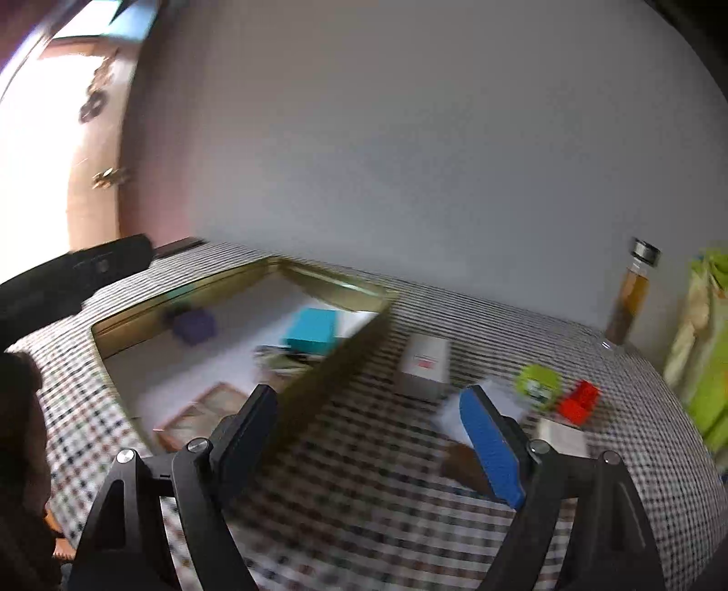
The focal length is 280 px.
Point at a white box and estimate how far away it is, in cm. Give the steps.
Position in the image: (425, 363)
Opposite edges: (399, 362), (450, 373)
Apparent size = √((450 - 399)² + (373 - 362)²) = 52 px
Real size ≈ 4.9 cm
Distance from the camera = focal length × real size / apparent size = 280 × 4.9 / 52 = 26.4 cm
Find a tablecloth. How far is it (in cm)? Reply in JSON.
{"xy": [364, 500], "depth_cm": 14.8}
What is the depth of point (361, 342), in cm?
26.1
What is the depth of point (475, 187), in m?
0.448
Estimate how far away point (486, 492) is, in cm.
15.3
